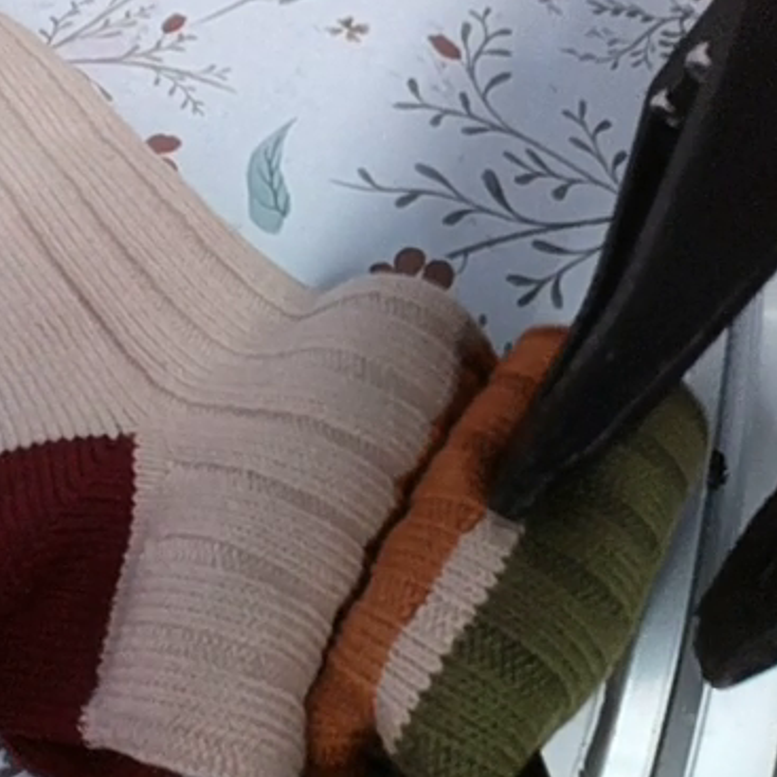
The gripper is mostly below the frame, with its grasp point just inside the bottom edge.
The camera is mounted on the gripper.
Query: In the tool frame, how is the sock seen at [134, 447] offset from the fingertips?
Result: left by 4.8 centimeters, up by 3.9 centimeters, forward by 2.5 centimeters
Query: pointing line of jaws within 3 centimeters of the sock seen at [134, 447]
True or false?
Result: false
